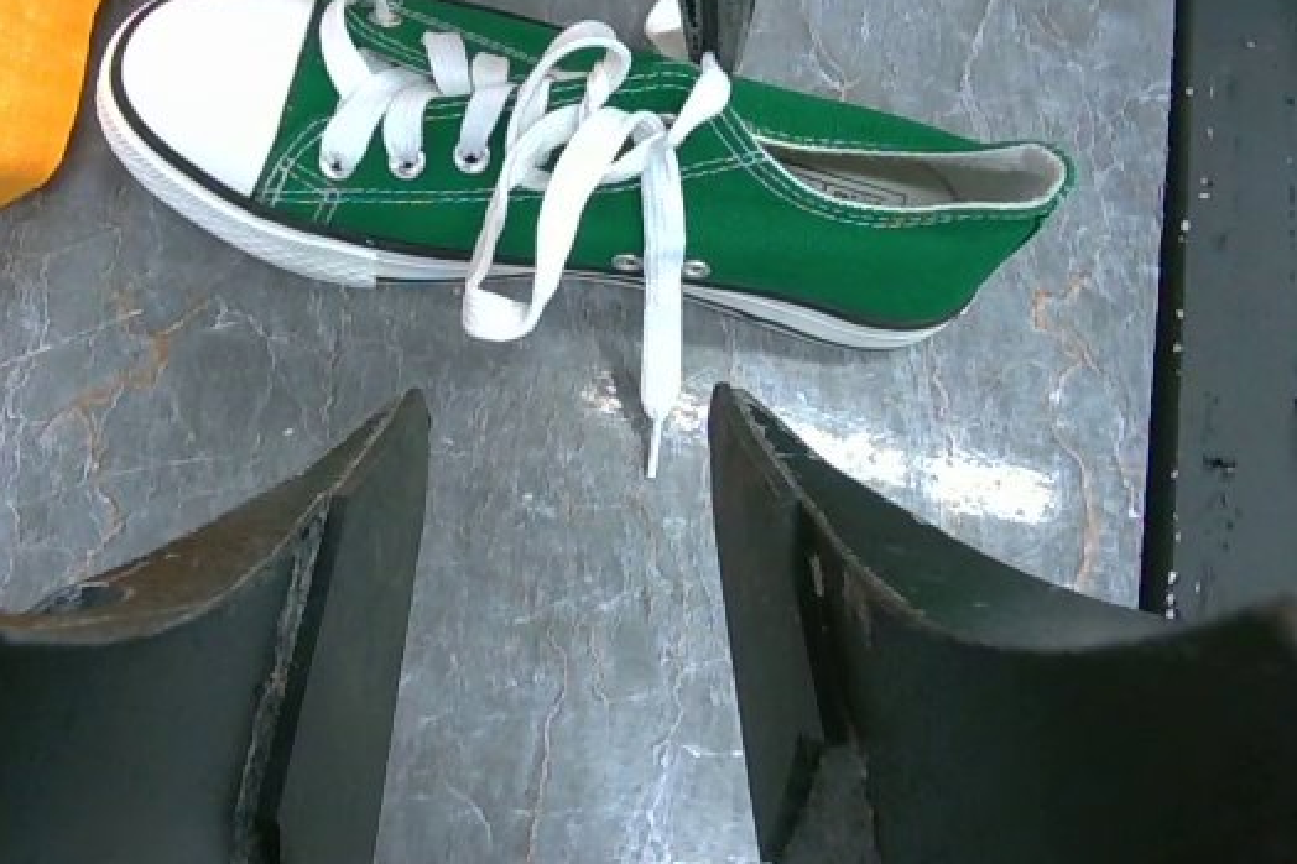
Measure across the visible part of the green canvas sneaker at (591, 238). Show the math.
Actual span ~ 24.0 cm
Edge pixels: (96, 103), (932, 332)
Span in pixels = sqrt((932 - 96)**2 + (332 - 103)**2) = 867 px
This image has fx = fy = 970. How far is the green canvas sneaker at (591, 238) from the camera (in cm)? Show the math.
Distance = focal length * actual span / span in pixels = 970 * 24.0 / 867 = 26.9 cm
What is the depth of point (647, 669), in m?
0.264
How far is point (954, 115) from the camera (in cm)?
32.9
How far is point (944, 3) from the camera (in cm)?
34.3
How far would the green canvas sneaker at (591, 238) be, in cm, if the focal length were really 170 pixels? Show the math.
Distance = focal length * actual span / span in pixels = 170 * 24.0 / 867 = 4.7 cm
